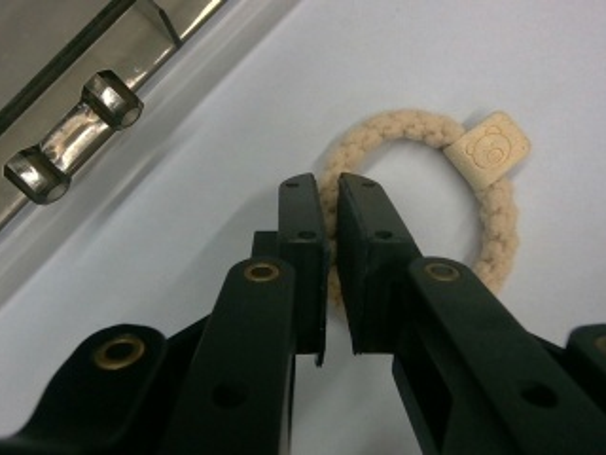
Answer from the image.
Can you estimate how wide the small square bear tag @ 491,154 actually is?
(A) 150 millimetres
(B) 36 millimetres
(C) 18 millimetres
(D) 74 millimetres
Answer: (C) 18 millimetres
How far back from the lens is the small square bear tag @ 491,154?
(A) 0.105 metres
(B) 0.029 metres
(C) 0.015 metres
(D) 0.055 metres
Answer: (A) 0.105 metres
